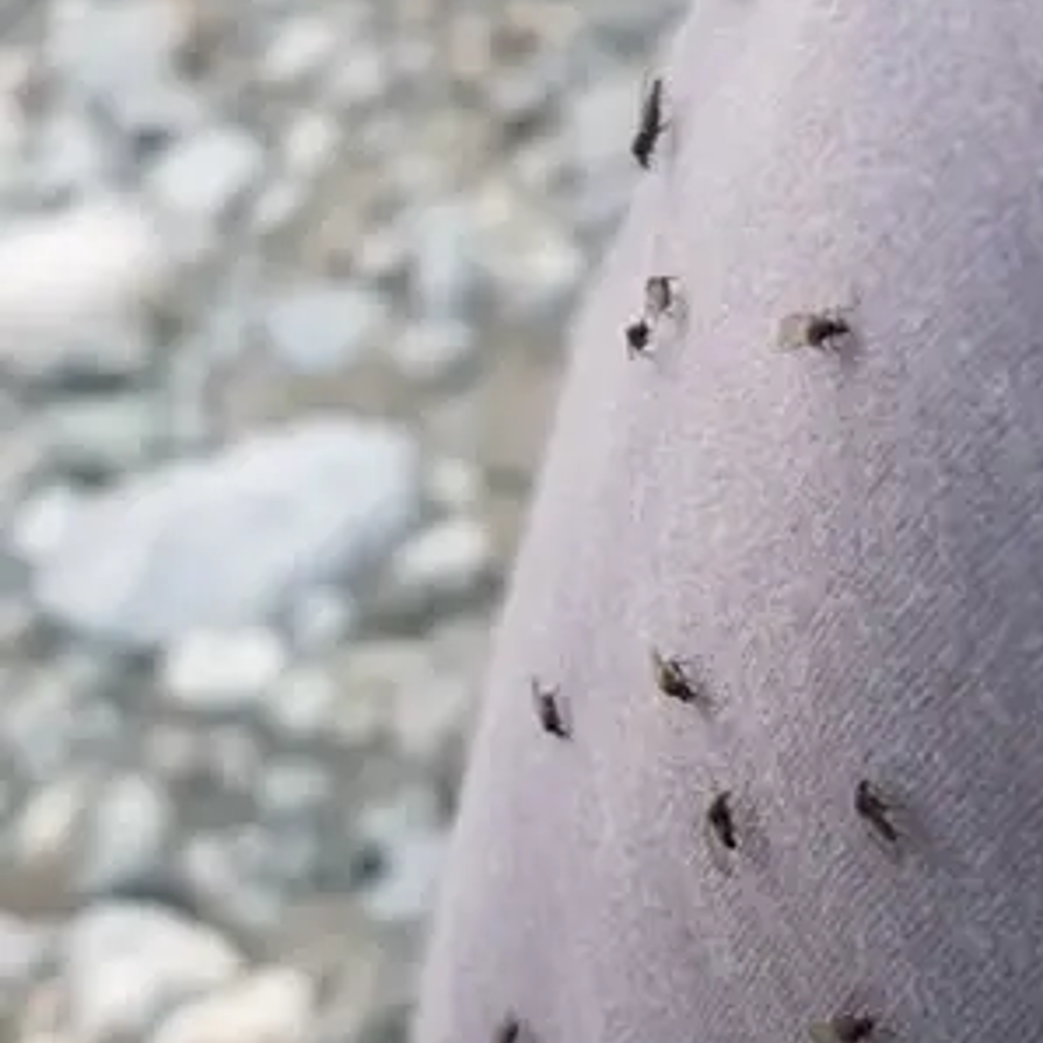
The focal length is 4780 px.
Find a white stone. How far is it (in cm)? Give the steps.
Pixel: (229, 533)
Opposite edges: (40, 603), (414, 463)
Apparent span = sqrt((414 - 40)^2 + (603 - 463)^2) = 399 px
Actual span ≈ 12.0 cm
Distance from the camera = focal length * actual span / apparent span = 4780 * 12.0 / 399 = 143.8 cm
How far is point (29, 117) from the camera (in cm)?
157.8
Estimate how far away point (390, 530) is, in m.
1.441
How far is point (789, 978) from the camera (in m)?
0.785
